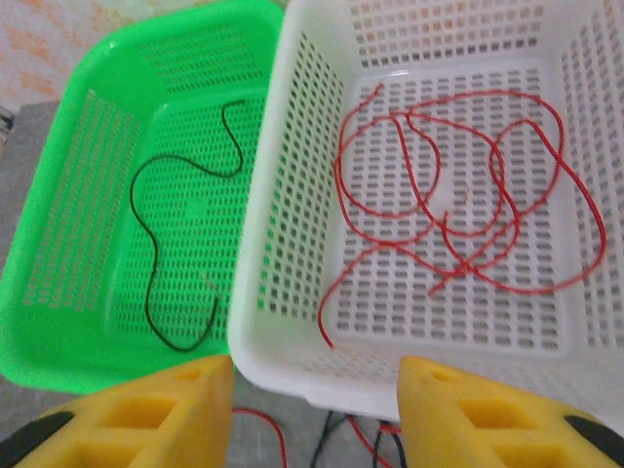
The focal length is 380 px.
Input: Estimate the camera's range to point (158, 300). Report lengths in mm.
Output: roughly 399 mm
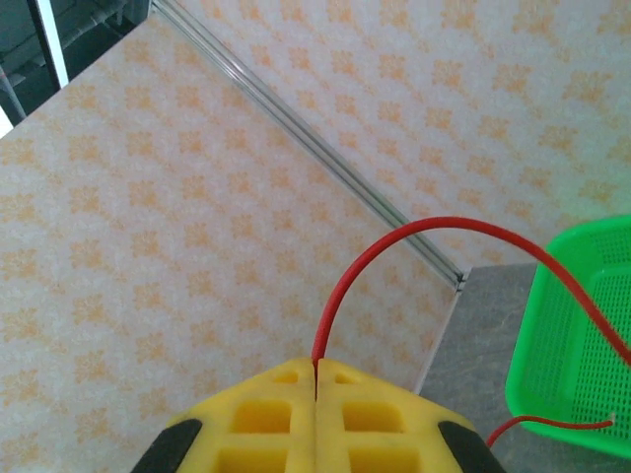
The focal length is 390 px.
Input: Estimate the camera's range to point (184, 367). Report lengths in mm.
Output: roughly 708 mm
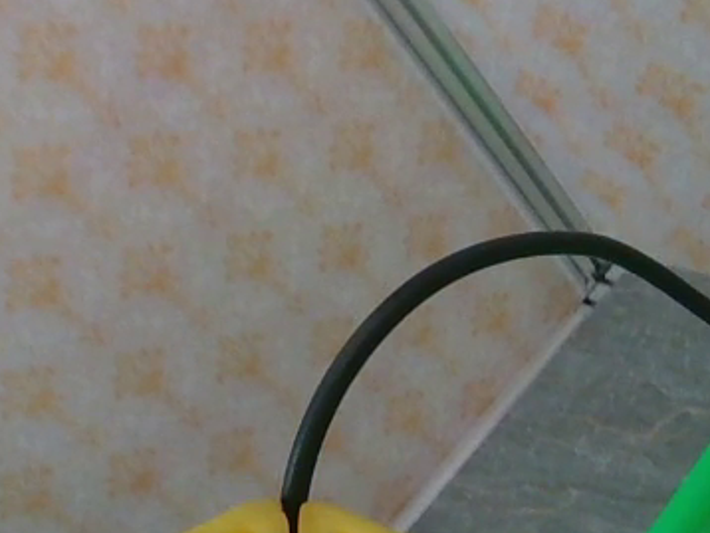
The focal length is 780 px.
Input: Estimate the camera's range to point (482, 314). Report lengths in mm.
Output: roughly 837 mm
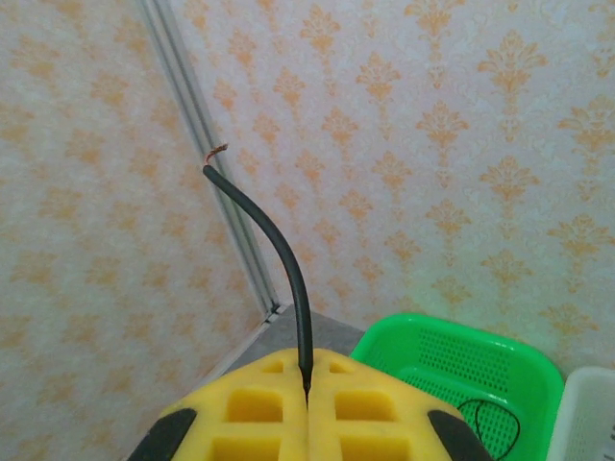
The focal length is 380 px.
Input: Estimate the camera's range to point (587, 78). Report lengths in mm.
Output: roughly 322 mm
